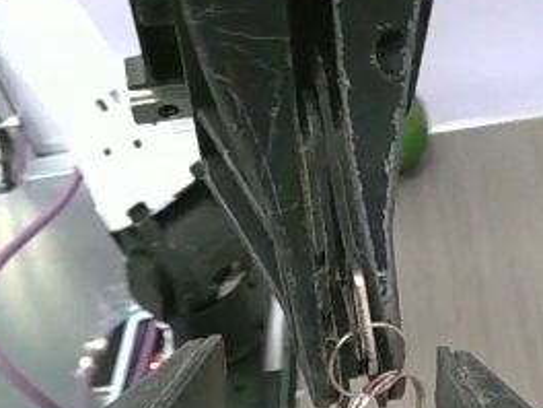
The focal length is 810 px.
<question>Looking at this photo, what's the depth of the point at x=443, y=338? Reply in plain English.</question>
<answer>Its depth is about 0.553 m.</answer>
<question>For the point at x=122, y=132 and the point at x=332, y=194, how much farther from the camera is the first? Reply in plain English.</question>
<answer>Around 0.311 m, I think.</answer>
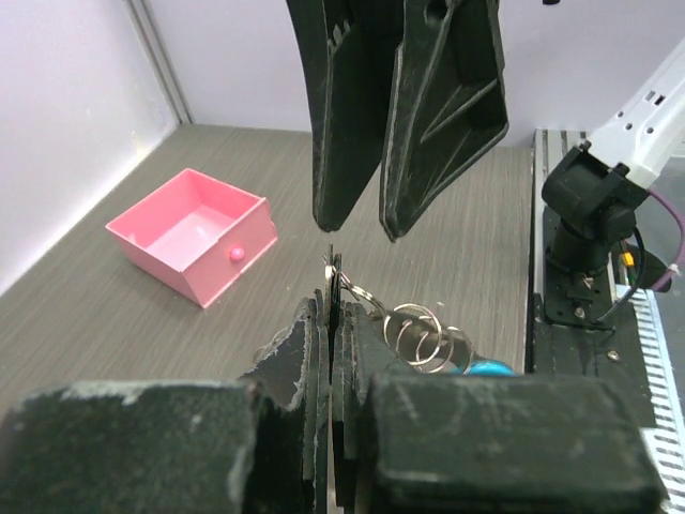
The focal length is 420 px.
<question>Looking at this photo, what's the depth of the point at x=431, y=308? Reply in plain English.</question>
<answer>Its depth is about 0.496 m.</answer>
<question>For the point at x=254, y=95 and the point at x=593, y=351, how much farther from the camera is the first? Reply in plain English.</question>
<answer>Around 0.396 m, I think.</answer>
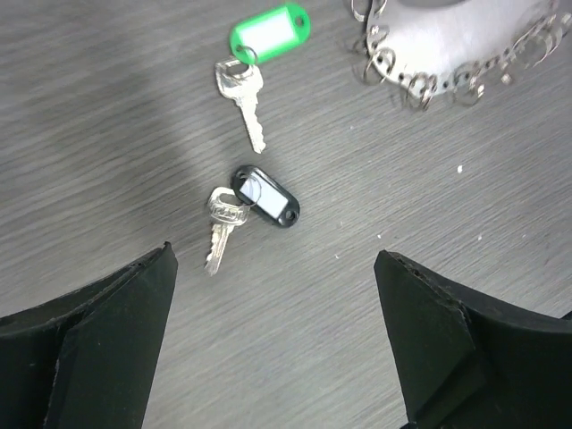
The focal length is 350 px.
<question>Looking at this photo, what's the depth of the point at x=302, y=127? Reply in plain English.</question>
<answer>Its depth is about 0.212 m.</answer>
